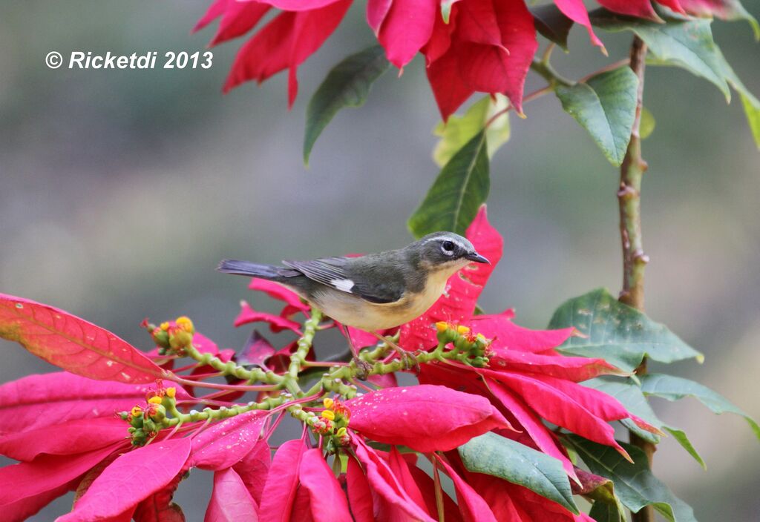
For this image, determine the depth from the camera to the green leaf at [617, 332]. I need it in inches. 24.5 inches.
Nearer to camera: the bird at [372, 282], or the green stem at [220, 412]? The green stem.
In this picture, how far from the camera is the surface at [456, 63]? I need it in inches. 23.6 inches.
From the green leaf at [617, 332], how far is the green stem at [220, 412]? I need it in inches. 8.3 inches.
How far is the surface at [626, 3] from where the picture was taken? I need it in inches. 23.5 inches.
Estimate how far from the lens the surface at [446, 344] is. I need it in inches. 21.1 inches.
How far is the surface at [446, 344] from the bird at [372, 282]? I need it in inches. 6.6 inches.
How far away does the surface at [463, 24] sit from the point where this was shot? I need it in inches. 22.9 inches.
